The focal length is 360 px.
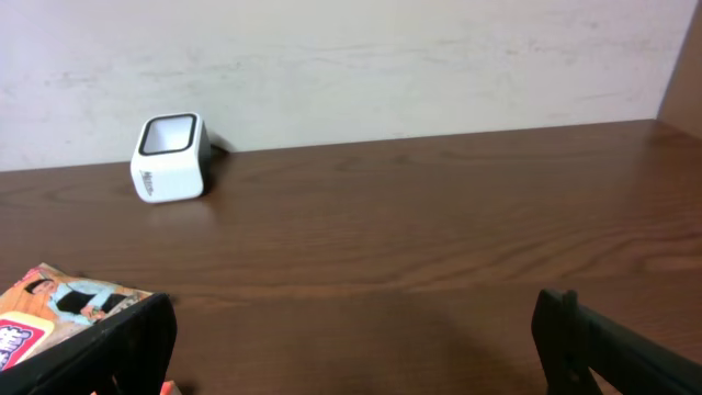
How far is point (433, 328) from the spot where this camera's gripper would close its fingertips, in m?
0.207

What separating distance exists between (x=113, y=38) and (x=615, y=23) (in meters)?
0.736

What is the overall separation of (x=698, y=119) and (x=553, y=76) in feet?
0.710

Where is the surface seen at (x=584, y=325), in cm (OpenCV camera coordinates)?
(5.1, 2.8, 7.6)

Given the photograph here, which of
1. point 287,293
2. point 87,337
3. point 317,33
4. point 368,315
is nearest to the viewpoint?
point 87,337

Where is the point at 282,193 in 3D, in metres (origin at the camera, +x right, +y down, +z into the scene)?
(-0.087, -0.003, 0.478)

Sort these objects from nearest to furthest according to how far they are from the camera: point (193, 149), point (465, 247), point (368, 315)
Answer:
1. point (368, 315)
2. point (465, 247)
3. point (193, 149)

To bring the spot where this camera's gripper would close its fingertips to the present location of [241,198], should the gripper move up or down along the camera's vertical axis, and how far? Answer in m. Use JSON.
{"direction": "up", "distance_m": 0.032}

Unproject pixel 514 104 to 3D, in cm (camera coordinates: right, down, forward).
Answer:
(27.3, -14.9, 57.8)

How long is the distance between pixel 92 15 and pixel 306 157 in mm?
359

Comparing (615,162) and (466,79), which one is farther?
(466,79)

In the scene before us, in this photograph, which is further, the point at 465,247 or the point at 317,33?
the point at 317,33

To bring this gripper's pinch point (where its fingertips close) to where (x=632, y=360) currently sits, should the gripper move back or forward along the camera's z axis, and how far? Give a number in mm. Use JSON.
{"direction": "back", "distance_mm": 31}

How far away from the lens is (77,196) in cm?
51.9

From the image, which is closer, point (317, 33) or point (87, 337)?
point (87, 337)

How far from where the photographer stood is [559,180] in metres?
0.453

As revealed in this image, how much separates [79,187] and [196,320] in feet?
1.283

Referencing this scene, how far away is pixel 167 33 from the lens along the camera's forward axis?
511mm

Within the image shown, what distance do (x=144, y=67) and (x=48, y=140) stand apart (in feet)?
0.743

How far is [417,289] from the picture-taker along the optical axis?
314mm

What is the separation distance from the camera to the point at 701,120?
527 millimetres

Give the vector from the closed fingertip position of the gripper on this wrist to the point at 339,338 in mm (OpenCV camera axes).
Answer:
(-6, 76, 182)

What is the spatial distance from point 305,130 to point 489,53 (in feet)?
1.016

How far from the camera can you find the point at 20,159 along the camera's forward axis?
0.608 metres

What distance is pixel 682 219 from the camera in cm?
36.7

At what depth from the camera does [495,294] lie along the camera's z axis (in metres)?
0.302

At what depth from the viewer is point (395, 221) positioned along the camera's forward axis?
1.330ft
